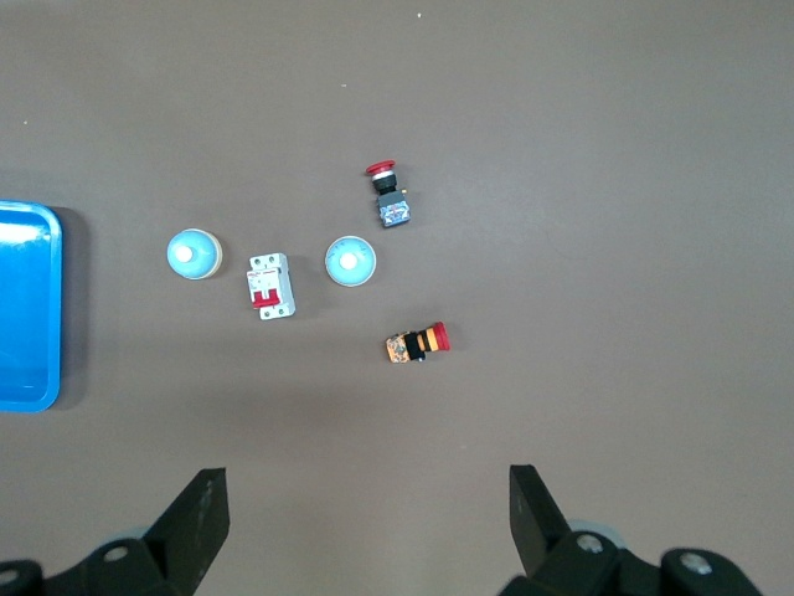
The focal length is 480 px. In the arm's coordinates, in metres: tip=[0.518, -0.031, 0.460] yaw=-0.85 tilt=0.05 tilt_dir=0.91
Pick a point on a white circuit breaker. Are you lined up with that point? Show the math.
White circuit breaker: at (268, 284)
Going straight down, the gripper lands at: (392, 322)
Error right in the image ≈ -0.142 m
Error up in the image ≈ 0.052 m
Image right, in the arm's axes = (cos(yaw), sin(yaw)) = (cos(-0.85), sin(-0.85)) = (0.660, -0.751)
Image up, in the arm's axes = (-sin(yaw), cos(yaw)) = (0.751, 0.660)
Move = error right × image right + error up × image up = -0.142 × (0.660, -0.751) + 0.052 × (0.751, 0.660) = (-0.055, 0.141) m
Target = tip + move = (0.518, -0.031) + (-0.055, 0.141) = (0.463, 0.110) m
Length of the move = √((-0.055)² + 0.141²) = 0.151 m
Lined up (within 0.02 m)? 0.151 ≥ 0.02, so no
